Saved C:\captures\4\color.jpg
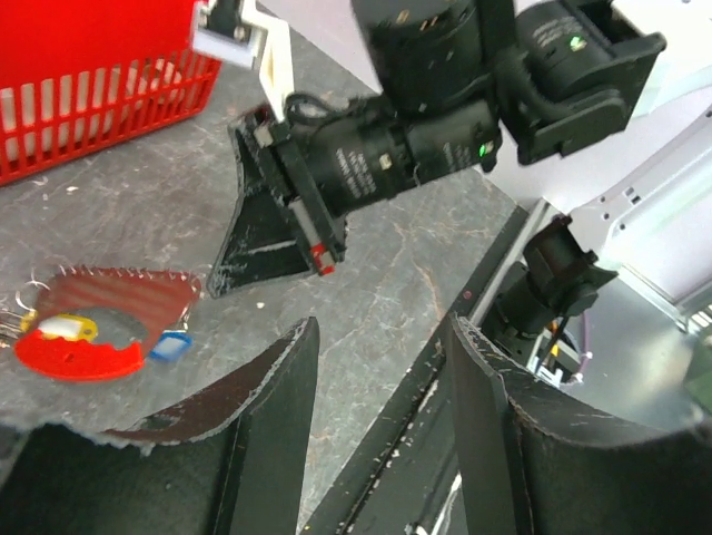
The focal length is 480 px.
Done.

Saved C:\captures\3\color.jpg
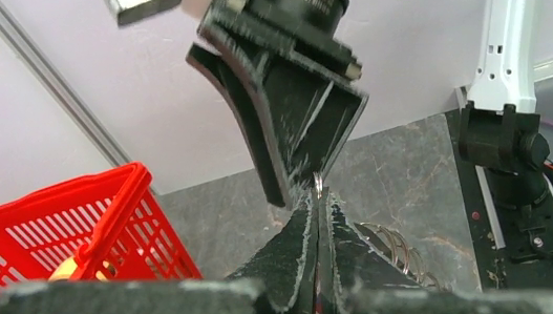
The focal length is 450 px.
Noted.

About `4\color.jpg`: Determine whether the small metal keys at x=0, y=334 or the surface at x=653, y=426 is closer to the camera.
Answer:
the small metal keys at x=0, y=334
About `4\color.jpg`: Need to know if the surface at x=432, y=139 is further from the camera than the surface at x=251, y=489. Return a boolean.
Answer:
true
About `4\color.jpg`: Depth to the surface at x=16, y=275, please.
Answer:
39.2 cm
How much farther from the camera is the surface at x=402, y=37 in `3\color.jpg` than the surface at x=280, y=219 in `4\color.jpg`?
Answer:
46.4 cm
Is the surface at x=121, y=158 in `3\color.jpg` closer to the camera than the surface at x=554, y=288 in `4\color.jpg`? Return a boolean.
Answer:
false
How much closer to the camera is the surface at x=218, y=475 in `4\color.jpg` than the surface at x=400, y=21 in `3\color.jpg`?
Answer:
68.7 cm
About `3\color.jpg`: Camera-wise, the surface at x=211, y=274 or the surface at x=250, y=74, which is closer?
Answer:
the surface at x=250, y=74
